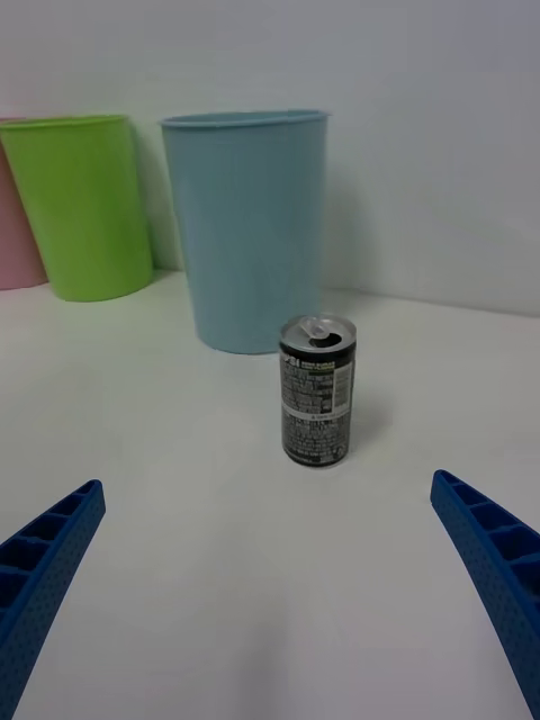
Estimate the distance from the camera to the point at (305, 218).
41.6 cm, roughly.
Estimate the distance from the camera to the can at (318, 390).
28.7 cm, roughly.
Estimate the distance from the camera to the point at (394, 587).
24.8 cm, roughly.
Estimate the distance from the camera to the light blue bin at (246, 226).
40.1 cm, roughly.
Estimate the distance from the camera to the point at (230, 646).
22.5 cm, roughly.
Estimate the distance from the camera to the point at (75, 68).
59.9 cm, roughly.
whether the point at (342, 570) is farther from the viewer than the point at (51, 395)
no
Under 45 cm from the camera, the point at (62, 628)?
yes
